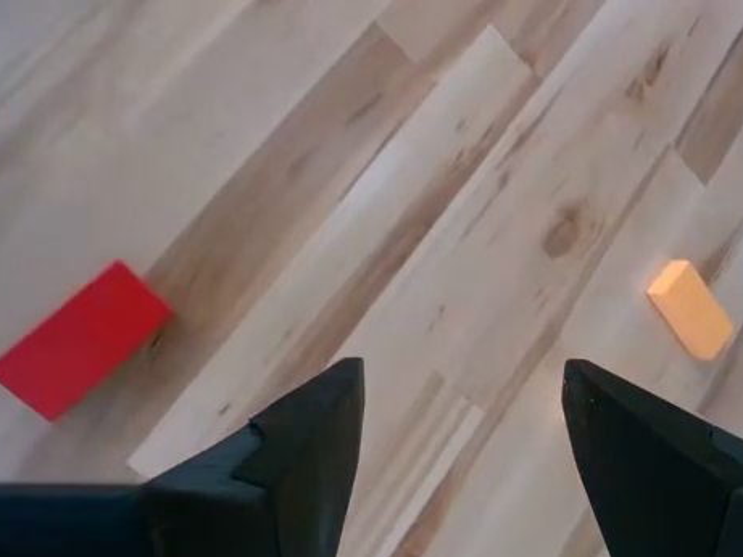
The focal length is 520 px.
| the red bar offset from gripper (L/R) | Left: 14.4 cm |
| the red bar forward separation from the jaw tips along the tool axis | 8.4 cm |
